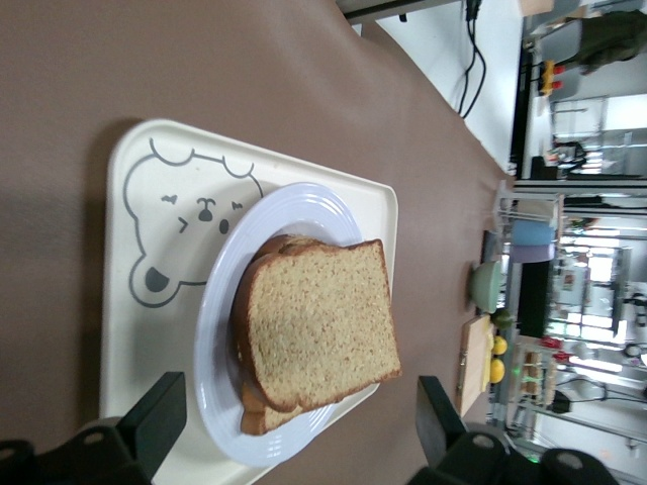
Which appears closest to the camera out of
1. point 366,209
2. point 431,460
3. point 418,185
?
point 431,460

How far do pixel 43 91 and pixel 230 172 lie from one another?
0.123 metres

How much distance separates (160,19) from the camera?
0.749 feet

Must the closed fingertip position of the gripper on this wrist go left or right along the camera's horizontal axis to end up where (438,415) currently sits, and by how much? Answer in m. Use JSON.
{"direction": "right", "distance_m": 0.045}

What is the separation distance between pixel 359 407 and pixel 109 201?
0.405 m

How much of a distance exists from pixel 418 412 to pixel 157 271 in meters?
0.175

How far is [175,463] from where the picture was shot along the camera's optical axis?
26.7 cm

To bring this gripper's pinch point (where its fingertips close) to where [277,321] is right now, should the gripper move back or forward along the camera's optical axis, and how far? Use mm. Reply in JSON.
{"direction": "forward", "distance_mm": 90}

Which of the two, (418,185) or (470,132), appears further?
(470,132)

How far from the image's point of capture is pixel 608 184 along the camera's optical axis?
3.980ft

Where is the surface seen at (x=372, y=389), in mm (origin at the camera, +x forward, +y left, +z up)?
(520, -61, -190)

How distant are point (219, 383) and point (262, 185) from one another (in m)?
0.154

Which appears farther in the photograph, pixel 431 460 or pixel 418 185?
pixel 418 185

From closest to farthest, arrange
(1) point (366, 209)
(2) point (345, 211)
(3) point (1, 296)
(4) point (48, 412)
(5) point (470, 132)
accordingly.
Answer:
(3) point (1, 296) < (4) point (48, 412) < (2) point (345, 211) < (1) point (366, 209) < (5) point (470, 132)

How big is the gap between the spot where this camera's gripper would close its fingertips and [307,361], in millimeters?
101

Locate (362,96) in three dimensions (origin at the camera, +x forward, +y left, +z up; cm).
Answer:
(44.0, -4.0, 16.9)

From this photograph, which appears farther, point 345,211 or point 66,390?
point 345,211

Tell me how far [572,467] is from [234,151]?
0.858 ft

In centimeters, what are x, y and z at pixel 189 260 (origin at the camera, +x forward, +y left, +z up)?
(26.4, 9.2, -0.9)

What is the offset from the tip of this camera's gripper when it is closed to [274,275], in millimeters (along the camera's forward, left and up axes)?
(94, 24, 44)

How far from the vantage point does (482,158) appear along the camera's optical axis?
0.999 meters

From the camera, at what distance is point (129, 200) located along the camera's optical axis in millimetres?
221

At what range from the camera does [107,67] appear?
205 millimetres

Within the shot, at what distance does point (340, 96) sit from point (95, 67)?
0.815 ft

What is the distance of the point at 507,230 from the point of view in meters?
1.229

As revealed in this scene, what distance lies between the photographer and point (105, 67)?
205 mm

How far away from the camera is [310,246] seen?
0.287m
